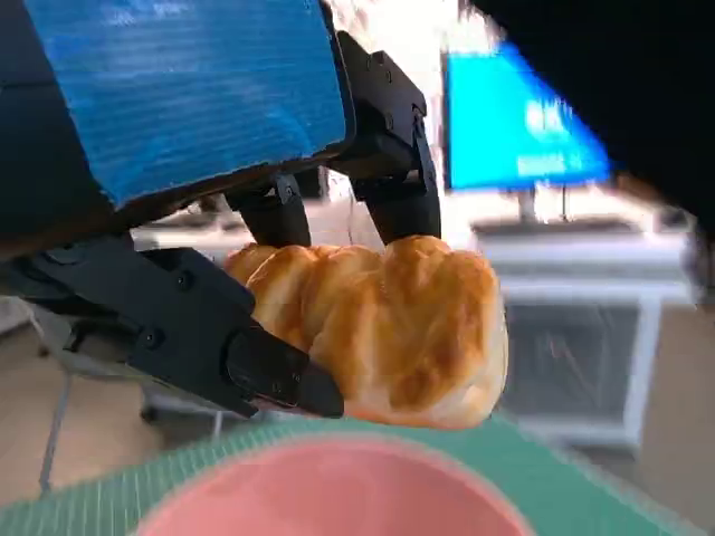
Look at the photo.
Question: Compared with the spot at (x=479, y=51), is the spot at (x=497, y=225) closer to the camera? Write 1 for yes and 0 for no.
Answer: 0

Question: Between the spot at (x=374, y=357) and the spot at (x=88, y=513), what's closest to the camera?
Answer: The spot at (x=374, y=357)

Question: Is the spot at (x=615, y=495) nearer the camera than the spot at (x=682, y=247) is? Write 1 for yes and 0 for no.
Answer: 1

